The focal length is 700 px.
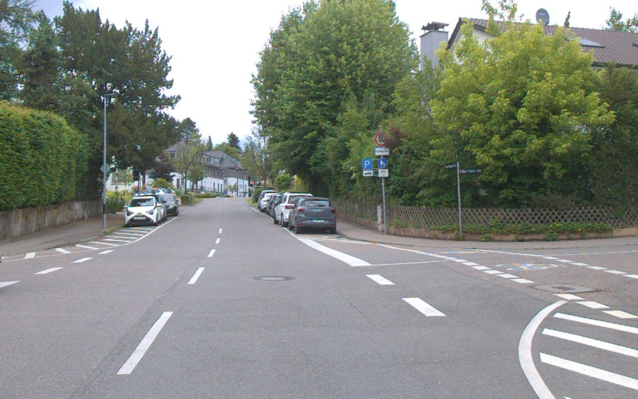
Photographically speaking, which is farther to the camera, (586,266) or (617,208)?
(617,208)

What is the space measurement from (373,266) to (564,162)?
13613mm

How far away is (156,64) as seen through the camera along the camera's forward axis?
150 ft

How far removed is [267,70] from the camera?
48.2m

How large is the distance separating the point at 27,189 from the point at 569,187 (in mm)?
20029

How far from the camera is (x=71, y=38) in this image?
128 ft

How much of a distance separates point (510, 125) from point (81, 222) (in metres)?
24.1

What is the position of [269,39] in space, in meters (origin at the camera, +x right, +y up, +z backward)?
(-3.57, 10.96, -49.96)

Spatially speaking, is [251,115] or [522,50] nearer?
[522,50]

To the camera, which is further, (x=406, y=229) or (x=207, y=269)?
(x=406, y=229)

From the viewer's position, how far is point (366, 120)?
36.9m

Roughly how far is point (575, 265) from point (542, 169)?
13.0 metres

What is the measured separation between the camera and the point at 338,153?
37085 millimetres

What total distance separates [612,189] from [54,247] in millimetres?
18979

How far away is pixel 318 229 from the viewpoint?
32.5 metres

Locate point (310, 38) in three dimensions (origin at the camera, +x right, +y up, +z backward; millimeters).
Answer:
(-566, 9820, -44713)

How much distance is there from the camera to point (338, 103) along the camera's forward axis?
45.9 m

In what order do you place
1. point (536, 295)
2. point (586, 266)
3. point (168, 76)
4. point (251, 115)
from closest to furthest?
point (536, 295) → point (586, 266) → point (168, 76) → point (251, 115)

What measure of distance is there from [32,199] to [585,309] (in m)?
23.6

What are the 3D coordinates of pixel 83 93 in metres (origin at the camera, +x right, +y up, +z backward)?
(-13.08, 5.64, -38.37)

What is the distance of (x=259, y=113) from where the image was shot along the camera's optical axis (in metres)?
49.6

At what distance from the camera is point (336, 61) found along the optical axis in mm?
45147

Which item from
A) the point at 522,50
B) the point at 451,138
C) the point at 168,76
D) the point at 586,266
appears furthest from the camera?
the point at 168,76
